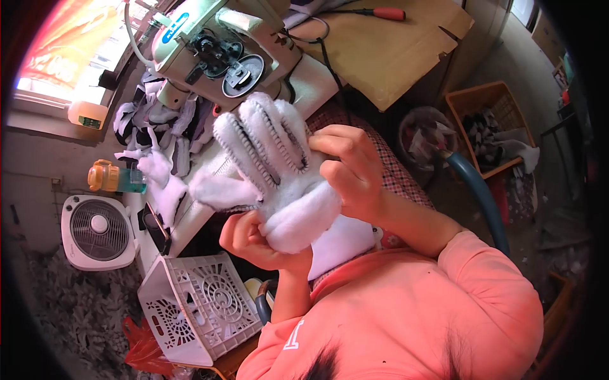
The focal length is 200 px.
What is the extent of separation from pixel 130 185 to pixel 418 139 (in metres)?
1.077

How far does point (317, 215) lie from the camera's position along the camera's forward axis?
18.4cm

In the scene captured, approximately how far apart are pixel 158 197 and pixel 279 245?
40.6 centimetres

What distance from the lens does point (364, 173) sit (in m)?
0.170

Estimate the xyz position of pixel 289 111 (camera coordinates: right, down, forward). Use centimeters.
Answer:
(-1.2, -7.4, 18.4)

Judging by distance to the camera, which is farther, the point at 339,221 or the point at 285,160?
the point at 339,221

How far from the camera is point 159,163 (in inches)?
16.45

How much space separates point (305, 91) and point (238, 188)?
22.0cm

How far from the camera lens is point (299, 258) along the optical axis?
9.14 inches

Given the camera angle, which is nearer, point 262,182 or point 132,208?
point 262,182

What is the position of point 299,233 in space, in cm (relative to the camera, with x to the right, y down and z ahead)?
(-0.2, 4.8, 19.0)

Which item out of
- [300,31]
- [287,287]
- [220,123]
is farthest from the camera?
[300,31]

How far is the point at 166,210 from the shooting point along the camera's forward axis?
1.285 ft

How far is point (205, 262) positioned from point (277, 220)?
1.677 ft

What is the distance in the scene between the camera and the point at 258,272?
61.0 centimetres

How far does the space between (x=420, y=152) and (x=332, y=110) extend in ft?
1.410

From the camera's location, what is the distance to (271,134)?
170 mm

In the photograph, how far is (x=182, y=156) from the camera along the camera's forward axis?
0.383 metres

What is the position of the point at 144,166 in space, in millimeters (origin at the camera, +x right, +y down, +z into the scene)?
(-396, -49, 375)

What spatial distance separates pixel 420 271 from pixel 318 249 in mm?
217

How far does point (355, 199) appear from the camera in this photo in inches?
6.81

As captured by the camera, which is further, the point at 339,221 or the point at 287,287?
the point at 339,221

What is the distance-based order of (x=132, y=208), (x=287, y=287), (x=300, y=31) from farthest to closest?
(x=132, y=208), (x=300, y=31), (x=287, y=287)
